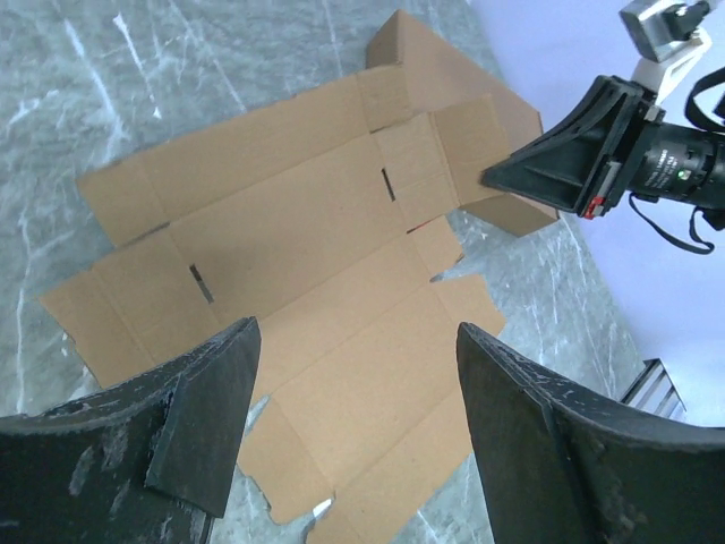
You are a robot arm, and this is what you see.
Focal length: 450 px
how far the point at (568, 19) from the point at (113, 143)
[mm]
I'd say 706 mm.
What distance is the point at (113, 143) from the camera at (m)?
Roughly 0.320 m.
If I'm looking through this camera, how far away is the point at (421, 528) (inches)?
About 14.3 in from the camera.
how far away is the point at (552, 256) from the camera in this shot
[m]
0.635 m, roughly.
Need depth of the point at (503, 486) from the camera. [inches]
About 4.2 in from the camera.
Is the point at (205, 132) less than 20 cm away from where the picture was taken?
No
